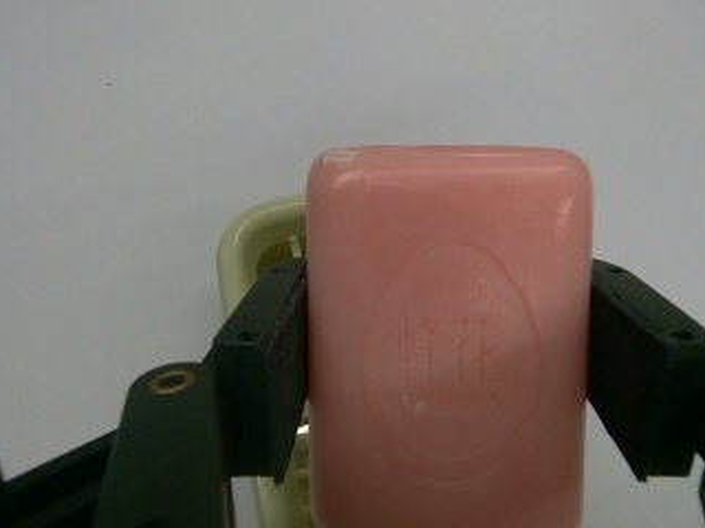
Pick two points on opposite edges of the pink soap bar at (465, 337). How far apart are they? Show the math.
True span ≈ 4.7 cm
Edges: (311, 337), (584, 337)
Apparent span = 584 − 311 = 273 px
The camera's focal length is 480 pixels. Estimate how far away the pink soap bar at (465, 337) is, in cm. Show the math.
Depth = focal length × true span ÷ apparent span = 480 × 4.7 ÷ 273 = 8.3 cm
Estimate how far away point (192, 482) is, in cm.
4.9
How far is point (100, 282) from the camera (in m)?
0.181
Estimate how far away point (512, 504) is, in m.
0.078
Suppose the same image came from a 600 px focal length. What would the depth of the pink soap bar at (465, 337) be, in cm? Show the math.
Depth = focal length × true span ÷ apparent span = 600 × 4.7 ÷ 273 = 10.3 cm
